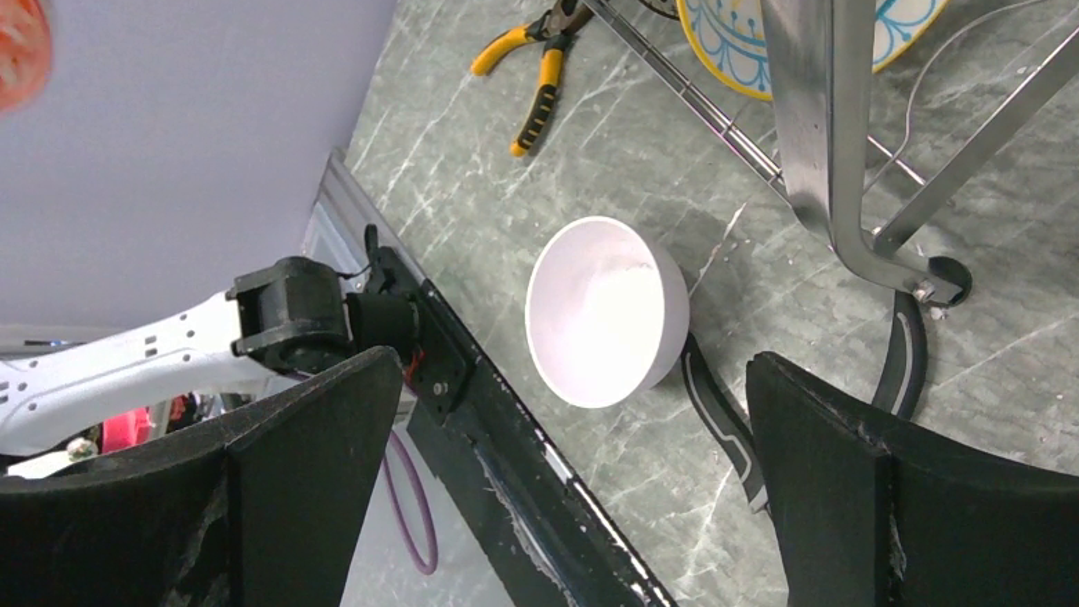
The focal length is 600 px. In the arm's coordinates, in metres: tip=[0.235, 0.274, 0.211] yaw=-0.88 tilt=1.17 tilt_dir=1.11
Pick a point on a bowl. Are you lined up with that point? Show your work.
Bowl: at (608, 315)
Going straight down, the gripper lands at: (872, 362)
Error right in the image ≈ -0.168 m
Error up in the image ≈ 0.031 m
Image right, in the arm's axes = (cos(yaw), sin(yaw)) = (cos(-0.88), sin(-0.88)) = (0.637, -0.771)
Image up, in the arm's axes = (-sin(yaw), cos(yaw)) = (0.771, 0.637)
Move = error right × image right + error up × image up = -0.168 × (0.637, -0.771) + 0.031 × (0.771, 0.637) = (-0.083, 0.149) m
New position = tip + move = (0.235, 0.274) + (-0.083, 0.149) = (0.152, 0.423) m
Distance to move = √((-0.083)² + 0.149²) = 0.171 m
Lined up (within 0.02 m)? 0.171 ≥ 0.02, so no
